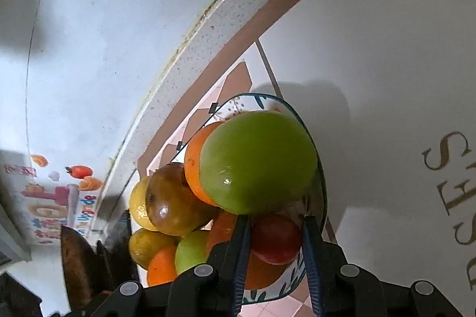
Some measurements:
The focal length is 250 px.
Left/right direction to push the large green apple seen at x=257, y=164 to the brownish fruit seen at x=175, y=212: left.
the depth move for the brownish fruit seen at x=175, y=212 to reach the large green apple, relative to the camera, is closer
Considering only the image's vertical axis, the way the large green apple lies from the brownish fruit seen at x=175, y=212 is up.
